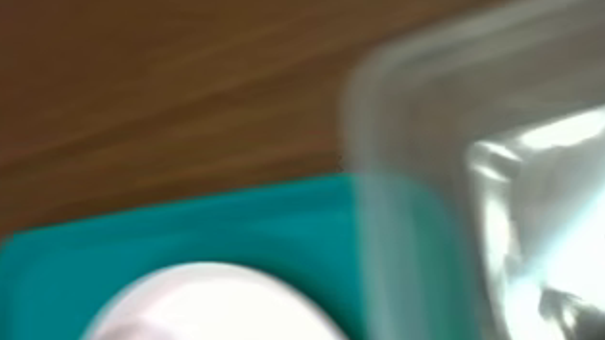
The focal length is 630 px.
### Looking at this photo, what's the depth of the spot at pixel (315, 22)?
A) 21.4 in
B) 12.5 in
B

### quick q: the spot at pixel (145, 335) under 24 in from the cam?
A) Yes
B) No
A

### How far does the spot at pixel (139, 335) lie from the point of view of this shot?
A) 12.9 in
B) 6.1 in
A

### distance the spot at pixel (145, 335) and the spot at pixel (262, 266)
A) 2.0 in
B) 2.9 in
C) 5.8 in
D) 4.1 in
B

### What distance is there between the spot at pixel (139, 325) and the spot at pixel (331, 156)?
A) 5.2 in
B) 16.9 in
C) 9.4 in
A

